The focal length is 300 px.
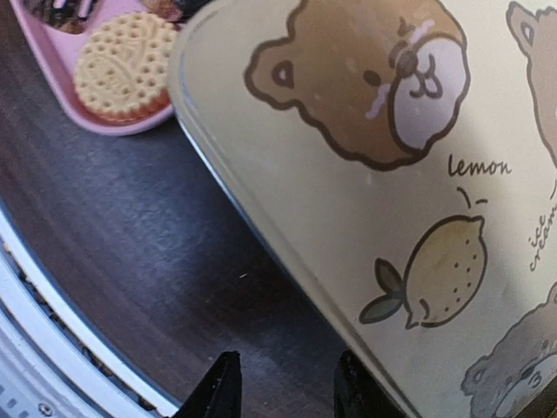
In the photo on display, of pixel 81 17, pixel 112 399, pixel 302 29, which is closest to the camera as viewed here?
pixel 302 29

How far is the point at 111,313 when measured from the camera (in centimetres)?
11.4

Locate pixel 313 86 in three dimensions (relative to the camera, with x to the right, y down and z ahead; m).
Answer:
(0.007, -0.027, 0.062)

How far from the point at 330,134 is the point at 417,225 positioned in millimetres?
30

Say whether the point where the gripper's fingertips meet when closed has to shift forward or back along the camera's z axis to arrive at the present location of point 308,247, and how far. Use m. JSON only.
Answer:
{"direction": "back", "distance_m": 0.026}

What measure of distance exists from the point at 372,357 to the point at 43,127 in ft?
0.521

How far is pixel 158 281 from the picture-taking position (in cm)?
11.6

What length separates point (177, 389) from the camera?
0.399 feet

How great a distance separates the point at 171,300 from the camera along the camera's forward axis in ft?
0.386

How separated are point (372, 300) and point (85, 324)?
0.426 ft

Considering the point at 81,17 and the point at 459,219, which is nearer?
the point at 459,219

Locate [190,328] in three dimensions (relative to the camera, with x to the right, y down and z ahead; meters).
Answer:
(-0.041, 0.054, 0.120)

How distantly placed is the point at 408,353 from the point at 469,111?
0.068 metres

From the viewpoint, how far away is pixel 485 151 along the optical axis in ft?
0.218

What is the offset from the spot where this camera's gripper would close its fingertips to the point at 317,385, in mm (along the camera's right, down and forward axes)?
(16, 36, 39)

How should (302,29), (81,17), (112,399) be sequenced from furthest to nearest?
(112,399), (81,17), (302,29)

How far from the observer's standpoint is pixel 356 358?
82 millimetres

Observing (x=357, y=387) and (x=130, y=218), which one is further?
(x=130, y=218)

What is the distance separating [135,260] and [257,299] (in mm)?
55

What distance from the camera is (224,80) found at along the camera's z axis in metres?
0.061

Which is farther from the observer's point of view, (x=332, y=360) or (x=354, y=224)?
(x=332, y=360)

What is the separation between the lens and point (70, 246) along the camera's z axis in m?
0.109

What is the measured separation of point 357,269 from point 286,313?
0.068m

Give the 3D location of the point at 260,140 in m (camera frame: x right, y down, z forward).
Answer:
(-0.005, -0.014, 0.063)

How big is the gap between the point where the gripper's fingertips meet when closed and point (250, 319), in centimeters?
3.5

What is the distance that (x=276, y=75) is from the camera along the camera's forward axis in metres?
0.061

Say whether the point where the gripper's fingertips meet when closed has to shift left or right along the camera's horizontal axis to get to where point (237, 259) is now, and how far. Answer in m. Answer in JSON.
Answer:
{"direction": "left", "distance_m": 0.020}
